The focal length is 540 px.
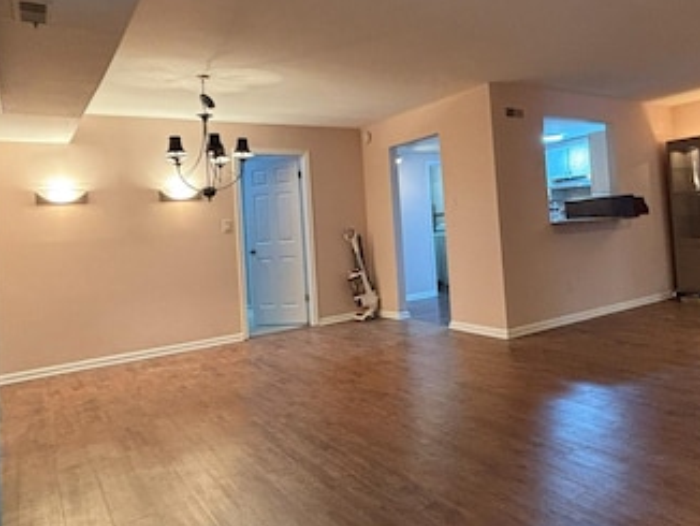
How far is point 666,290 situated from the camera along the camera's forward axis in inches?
257

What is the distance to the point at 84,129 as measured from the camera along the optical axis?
5.95 meters

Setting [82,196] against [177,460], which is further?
[82,196]

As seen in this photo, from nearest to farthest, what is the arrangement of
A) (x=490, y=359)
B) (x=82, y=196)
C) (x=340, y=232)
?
1. (x=490, y=359)
2. (x=82, y=196)
3. (x=340, y=232)

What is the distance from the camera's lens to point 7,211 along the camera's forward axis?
18.7 feet

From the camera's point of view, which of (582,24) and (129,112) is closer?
(582,24)

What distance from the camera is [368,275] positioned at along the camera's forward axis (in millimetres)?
7329

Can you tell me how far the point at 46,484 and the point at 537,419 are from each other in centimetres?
263

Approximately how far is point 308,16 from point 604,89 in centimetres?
388

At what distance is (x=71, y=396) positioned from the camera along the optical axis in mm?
5043

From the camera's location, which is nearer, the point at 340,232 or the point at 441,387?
the point at 441,387

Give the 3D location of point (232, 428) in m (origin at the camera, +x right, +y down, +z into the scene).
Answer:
(-0.68, 1.01, 3.76)

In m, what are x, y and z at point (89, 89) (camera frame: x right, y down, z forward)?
(-1.68, -1.19, 3.89)

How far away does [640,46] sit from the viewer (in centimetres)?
397

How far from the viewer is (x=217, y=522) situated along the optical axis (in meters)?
2.59

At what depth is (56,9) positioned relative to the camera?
8.46ft

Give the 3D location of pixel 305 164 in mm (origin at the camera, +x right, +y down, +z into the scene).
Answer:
(-493, -1301, 7018)

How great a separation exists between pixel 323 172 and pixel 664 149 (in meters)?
4.59

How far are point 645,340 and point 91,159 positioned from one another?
573 cm

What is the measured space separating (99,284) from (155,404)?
2.07 m

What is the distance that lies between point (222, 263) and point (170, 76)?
8.21 ft

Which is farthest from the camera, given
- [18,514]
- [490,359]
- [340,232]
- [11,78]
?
[340,232]

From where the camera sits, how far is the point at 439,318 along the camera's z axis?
6760 mm
